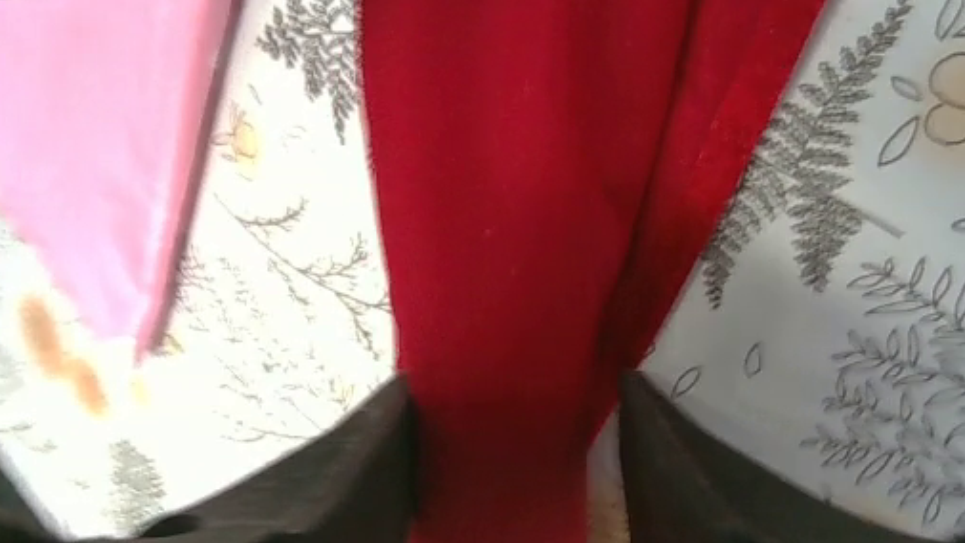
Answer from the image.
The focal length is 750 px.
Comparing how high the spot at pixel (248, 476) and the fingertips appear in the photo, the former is lower.
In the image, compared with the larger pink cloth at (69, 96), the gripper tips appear lower.
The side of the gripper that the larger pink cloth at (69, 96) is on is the left.
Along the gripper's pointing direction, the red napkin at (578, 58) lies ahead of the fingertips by 0.027 meters.
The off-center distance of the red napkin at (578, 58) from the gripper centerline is 0.010 meters right.
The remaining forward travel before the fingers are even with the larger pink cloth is 0.132 meters.
